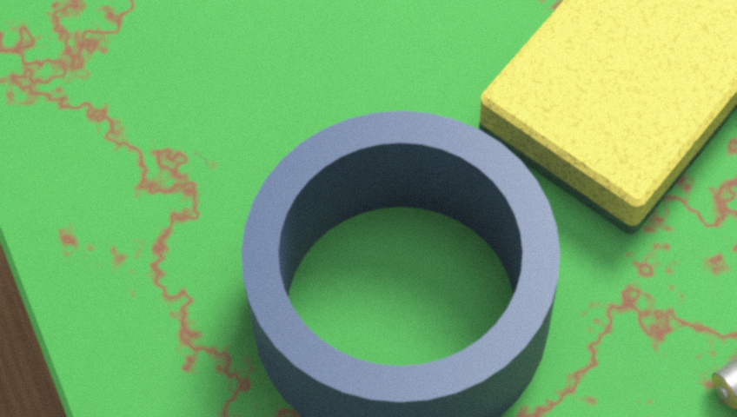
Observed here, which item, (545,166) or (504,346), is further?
(545,166)

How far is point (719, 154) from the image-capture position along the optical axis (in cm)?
67.8

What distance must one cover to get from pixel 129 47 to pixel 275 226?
0.119 m

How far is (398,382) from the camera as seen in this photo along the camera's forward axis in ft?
1.945

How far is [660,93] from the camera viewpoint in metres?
0.660

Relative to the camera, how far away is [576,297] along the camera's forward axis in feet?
2.151

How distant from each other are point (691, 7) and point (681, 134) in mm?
49

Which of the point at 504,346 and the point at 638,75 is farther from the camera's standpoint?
the point at 638,75

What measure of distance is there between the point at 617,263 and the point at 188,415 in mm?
152

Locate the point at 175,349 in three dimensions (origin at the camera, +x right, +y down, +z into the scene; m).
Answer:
(-0.064, 0.047, 0.650)

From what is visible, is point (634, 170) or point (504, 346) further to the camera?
point (634, 170)

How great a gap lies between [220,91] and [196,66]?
1.3cm

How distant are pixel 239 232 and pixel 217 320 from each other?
0.107 ft

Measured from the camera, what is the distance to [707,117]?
0.656 metres

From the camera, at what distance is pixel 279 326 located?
0.601 meters

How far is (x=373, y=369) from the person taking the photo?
0.595 m

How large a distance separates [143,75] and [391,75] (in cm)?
8.8

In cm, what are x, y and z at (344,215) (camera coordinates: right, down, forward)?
(-0.8, 0.2, 66.5)

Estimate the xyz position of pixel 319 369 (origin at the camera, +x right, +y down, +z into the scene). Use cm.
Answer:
(-1.5, 4.9, 59.5)

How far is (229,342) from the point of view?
651 mm

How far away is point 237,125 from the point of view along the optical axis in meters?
0.686
